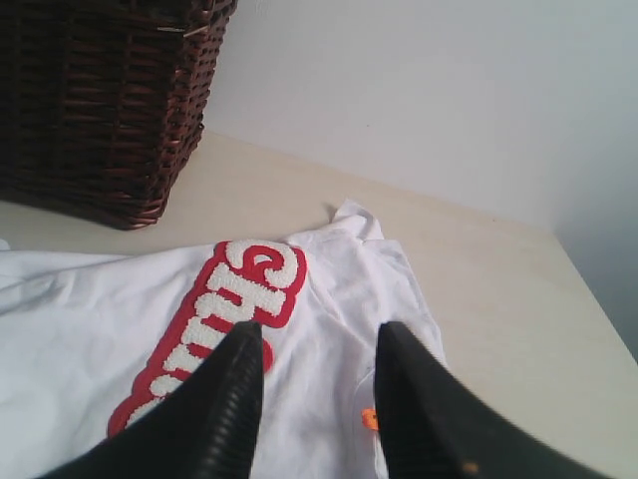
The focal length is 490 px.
### Assuming the basket at (105,79) stays put, should the white T-shirt at (103,333) be carried down or up in the picture to reach it?
up

### Left or right: which lateral move takes the gripper away from the basket at (105,79)?
right

### Gripper fixed: must the white T-shirt at (103,333) move left to align with it? Write 1 for yes and 0 for no.
0

